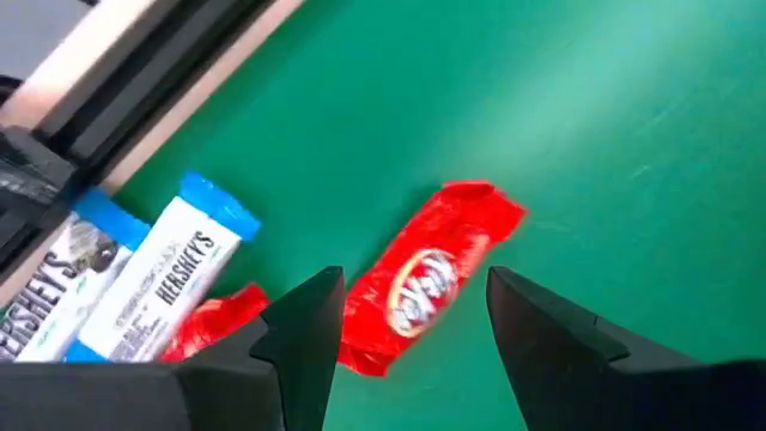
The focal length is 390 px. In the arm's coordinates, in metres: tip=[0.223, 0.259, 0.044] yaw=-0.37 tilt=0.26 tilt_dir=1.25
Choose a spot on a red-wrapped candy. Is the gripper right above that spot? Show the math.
Red-wrapped candy: at (426, 275)
Going straight down, the gripper lands at: (414, 263)
Error right in the image ≈ 0.004 m
Error up in the image ≈ -0.005 m
Image right, in the arm's axes = (cos(yaw), sin(yaw)) = (cos(-0.37), sin(-0.37)) = (0.932, -0.362)
Image up, in the arm's axes = (-sin(yaw), cos(yaw)) = (0.362, 0.932)
Move = error right · image right + error up · image up = 0.004 · (0.932, -0.362) + (-0.005) · (0.362, 0.932) = (0.002, -0.006) m
New position = tip + move = (0.223, 0.259) + (0.002, -0.006) = (0.225, 0.253) m
Distance to move = √(0.002² + (-0.006)²) = 0.006 m
Lined up (within 0.02 m)? 0.006 < 0.02, so yes
